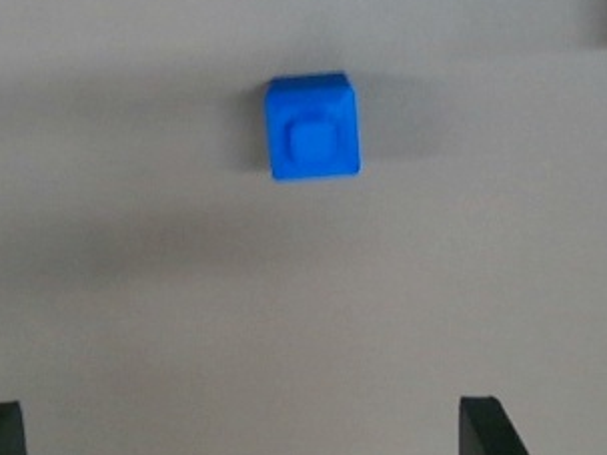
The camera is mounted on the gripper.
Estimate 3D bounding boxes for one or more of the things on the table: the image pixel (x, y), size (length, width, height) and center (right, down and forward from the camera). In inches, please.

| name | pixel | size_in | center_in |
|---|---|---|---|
| blue cube | [311, 121] | [2.0, 1.8, 2.9] | [0.2, -2.3, 16.6] |

